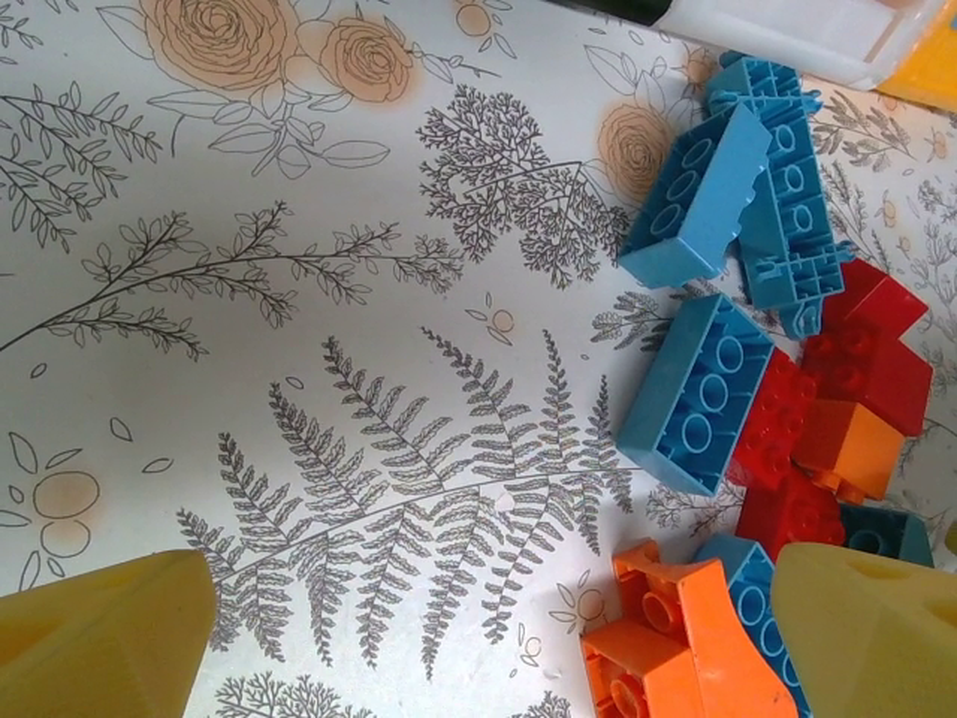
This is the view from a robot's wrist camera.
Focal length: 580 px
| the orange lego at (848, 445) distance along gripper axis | 0.11 m |
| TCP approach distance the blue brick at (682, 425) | 0.09 m |
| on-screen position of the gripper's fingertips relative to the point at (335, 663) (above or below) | above |
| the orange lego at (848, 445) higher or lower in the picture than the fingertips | higher |
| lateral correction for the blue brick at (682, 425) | right |
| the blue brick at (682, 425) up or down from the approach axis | down |
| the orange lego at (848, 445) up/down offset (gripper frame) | 0.05 m down |
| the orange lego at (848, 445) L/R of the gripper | right |
